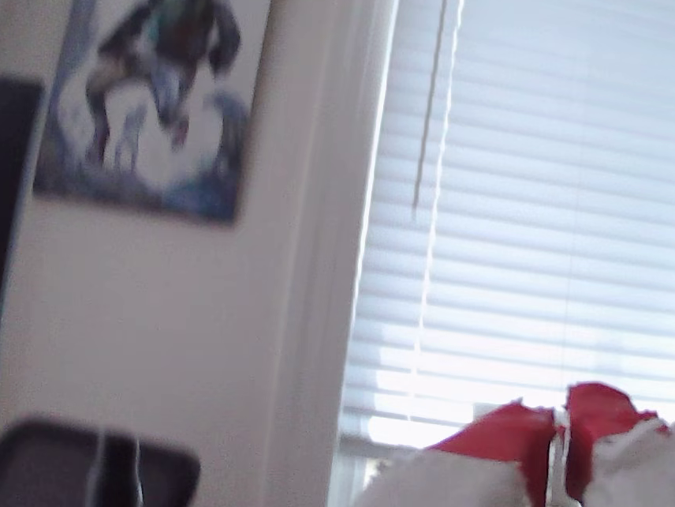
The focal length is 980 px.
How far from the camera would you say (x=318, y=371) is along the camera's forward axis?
2020 mm

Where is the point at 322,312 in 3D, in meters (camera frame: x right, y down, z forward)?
(-0.032, 0.123, 2.046)

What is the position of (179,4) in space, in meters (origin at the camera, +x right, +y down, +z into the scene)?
(-0.382, -0.574, 2.178)

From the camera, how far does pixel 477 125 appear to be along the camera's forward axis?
85.39 inches

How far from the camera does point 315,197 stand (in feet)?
6.88

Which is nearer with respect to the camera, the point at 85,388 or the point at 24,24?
the point at 85,388

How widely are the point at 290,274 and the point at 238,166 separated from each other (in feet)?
0.87

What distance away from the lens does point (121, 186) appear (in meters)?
2.09

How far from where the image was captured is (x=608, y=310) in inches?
82.34

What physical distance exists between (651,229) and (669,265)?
9.3cm

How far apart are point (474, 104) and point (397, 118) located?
0.18 m

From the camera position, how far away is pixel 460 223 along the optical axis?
2122 millimetres

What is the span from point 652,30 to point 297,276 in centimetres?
104.7

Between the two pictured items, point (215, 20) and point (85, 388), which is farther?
point (215, 20)

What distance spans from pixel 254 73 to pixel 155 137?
26.5 cm

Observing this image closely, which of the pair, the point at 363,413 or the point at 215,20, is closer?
the point at 363,413

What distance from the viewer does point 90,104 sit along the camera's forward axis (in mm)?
2123

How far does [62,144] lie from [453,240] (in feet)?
2.98

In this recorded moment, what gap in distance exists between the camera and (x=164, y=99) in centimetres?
213.1

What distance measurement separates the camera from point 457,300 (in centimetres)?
208.4

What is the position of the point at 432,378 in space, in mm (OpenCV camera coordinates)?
(198, 265, 2046)
